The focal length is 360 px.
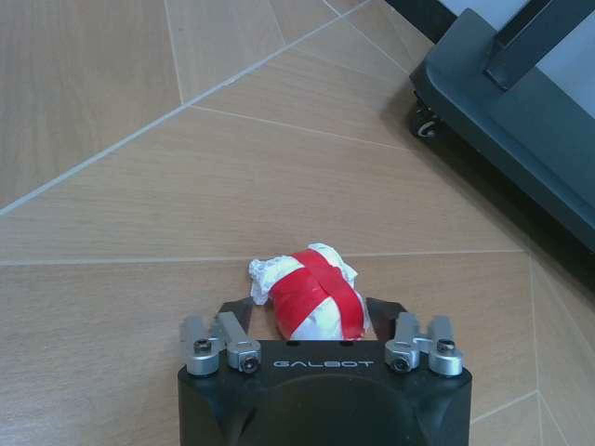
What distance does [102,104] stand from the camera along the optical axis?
25.0 cm

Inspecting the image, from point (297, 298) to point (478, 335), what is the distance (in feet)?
0.688

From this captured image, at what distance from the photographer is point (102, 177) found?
22.2cm

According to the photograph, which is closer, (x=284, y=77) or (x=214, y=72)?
(x=214, y=72)

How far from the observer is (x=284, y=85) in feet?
1.238

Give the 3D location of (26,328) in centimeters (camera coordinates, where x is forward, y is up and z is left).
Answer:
(16.5, -4.8, 12.3)

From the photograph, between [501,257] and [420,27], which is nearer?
[501,257]

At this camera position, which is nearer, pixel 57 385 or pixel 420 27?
pixel 57 385

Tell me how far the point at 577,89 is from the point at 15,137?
86.1 centimetres

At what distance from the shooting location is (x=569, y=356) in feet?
1.225

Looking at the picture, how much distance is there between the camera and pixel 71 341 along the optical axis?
0.560ft

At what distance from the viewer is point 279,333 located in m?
0.227

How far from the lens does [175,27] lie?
0.336m

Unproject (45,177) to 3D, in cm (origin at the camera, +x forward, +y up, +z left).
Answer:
(20.4, 2.7, 14.2)

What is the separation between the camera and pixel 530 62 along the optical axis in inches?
16.85

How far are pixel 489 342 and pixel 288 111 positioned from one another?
28.5 centimetres

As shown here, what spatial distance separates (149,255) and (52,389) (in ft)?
0.263
